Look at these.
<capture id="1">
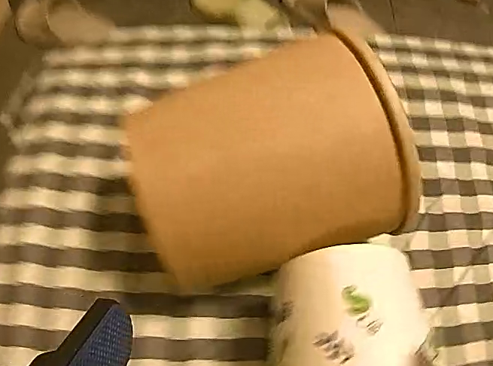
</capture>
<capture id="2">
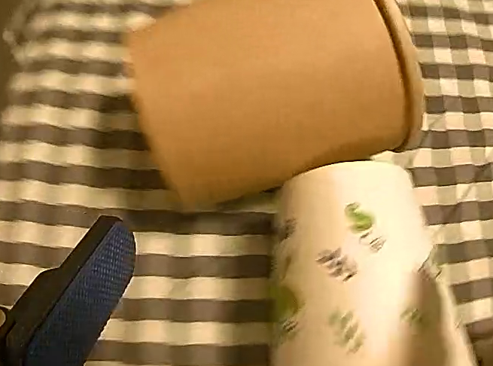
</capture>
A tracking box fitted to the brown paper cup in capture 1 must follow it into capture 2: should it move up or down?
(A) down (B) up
B
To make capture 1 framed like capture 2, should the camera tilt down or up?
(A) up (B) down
B
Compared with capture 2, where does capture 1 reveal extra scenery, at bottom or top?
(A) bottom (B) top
B
